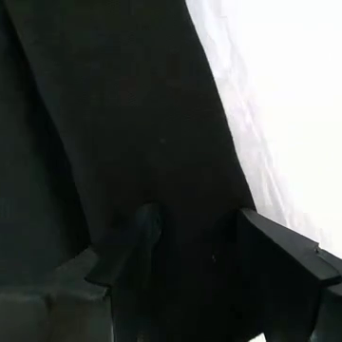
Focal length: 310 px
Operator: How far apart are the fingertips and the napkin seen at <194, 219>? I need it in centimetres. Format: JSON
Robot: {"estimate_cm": 0.5}
